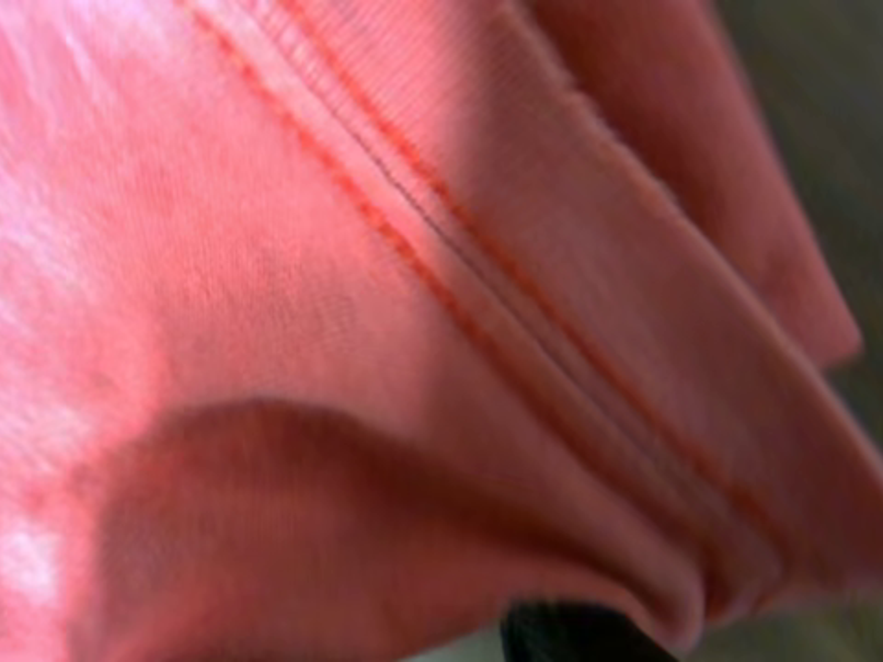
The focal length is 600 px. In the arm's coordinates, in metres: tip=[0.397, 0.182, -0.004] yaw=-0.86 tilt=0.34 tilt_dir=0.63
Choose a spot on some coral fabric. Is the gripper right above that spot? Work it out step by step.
Coral fabric: at (291, 315)
Spot straight below the gripper: (416, 518)
Offset right in the image ≈ -0.022 m
Offset up in the image ≈ 0.035 m
Image right, in the arm's axes = (cos(yaw), sin(yaw)) = (cos(-0.86), sin(-0.86)) = (0.652, -0.758)
Image up, in the arm's axes = (-sin(yaw), cos(yaw)) = (0.758, 0.652)
Move = offset right * image right + offset up * image up = -0.022 * (0.652, -0.758) + 0.035 * (0.758, 0.652) = (0.012, 0.039) m
Target = tip + move = (0.397, 0.182) + (0.012, 0.039) = (0.409, 0.221) m
Distance to move = sqrt(0.012^2 + 0.039^2) = 0.041 m
Lined up (within 0.02 m)? 0.041 >= 0.02, so no
